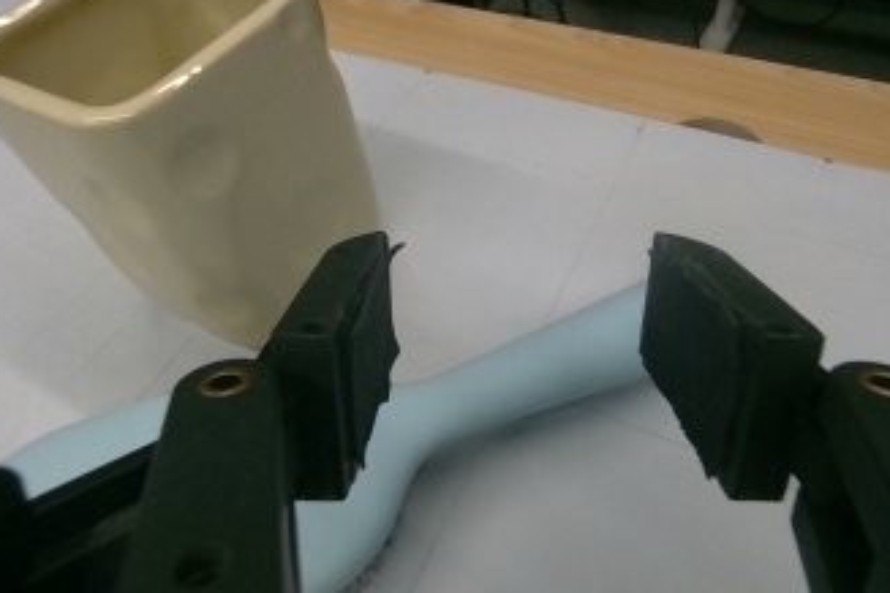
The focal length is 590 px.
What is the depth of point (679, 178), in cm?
25.3
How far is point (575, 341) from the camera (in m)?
0.175
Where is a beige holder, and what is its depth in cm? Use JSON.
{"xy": [208, 137], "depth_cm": 14.9}
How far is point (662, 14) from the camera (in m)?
1.548
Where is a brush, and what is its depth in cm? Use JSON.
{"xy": [572, 360], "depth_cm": 17.3}
